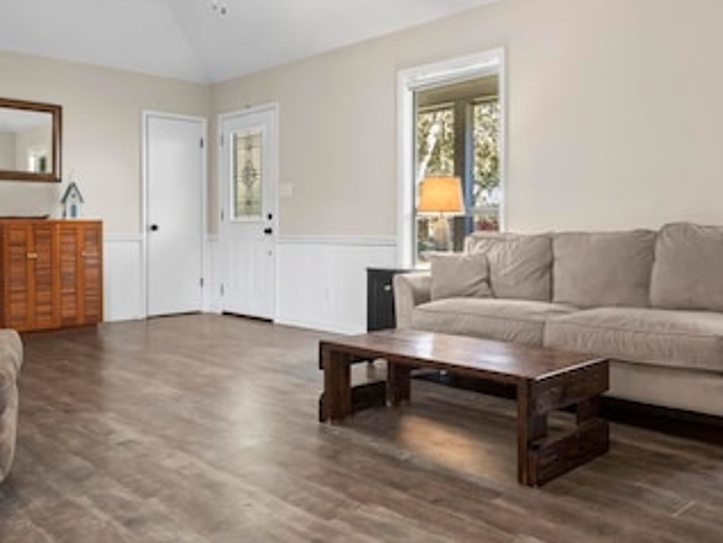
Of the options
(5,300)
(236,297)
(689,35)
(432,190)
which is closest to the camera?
(689,35)

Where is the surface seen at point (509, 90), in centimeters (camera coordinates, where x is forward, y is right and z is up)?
(459, 104, 128)

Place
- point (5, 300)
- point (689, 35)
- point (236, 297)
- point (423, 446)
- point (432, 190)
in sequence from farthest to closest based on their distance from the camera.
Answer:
1. point (236, 297)
2. point (5, 300)
3. point (432, 190)
4. point (689, 35)
5. point (423, 446)

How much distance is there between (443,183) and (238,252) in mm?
3133

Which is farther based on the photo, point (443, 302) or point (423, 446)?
point (443, 302)

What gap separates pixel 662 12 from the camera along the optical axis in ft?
12.5

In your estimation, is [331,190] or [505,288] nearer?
[505,288]

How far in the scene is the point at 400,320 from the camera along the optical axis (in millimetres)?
4278

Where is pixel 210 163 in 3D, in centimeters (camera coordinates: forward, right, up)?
(725, -166, 121)

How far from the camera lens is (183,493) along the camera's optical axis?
243 centimetres

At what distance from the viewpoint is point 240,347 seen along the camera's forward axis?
5.13 m

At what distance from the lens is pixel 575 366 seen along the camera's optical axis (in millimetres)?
2684

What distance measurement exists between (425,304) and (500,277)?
0.53 m

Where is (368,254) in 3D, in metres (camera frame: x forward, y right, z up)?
(5.62, 0.06, 0.16)

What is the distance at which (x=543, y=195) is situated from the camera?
447 centimetres

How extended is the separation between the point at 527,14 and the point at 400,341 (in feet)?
8.53

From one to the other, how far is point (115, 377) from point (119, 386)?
250mm

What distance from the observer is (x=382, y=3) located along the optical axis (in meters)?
5.03

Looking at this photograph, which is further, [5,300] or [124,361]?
[5,300]

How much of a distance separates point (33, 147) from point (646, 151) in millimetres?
5228

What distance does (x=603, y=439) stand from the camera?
2.82 m

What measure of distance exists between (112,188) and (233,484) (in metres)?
4.84

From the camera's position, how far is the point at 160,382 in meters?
4.05
